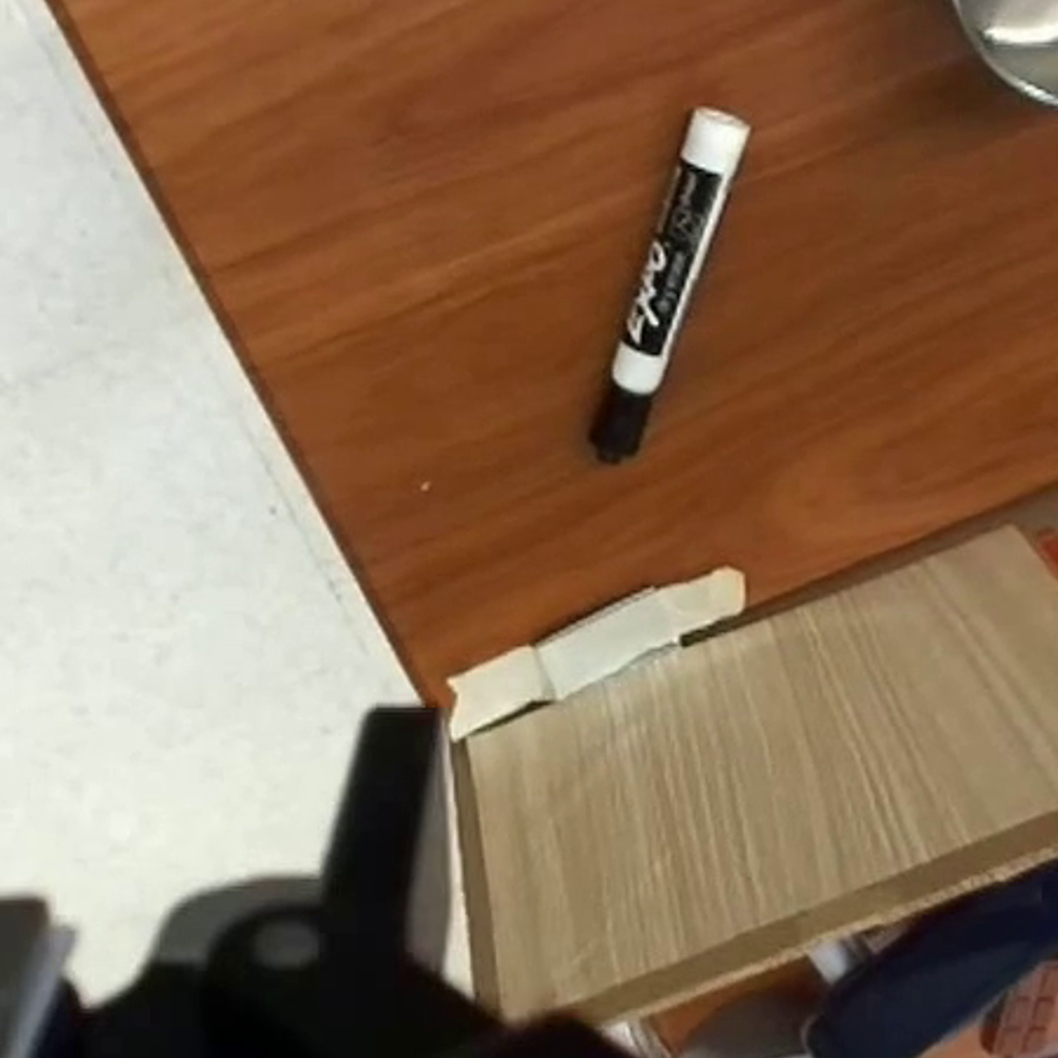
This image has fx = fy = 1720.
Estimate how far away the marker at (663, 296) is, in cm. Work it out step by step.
True span ≈ 12.4 cm
Opposite edges: (608, 462), (724, 114)
Span in pixels = √((724 - 608)² + (462 - 114)²) = 367 px
Depth = focal length × true span / span in pixels = 1720 × 12.4 / 367 = 58.1 cm
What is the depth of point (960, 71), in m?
0.551
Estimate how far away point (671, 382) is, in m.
0.590
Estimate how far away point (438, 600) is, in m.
0.621
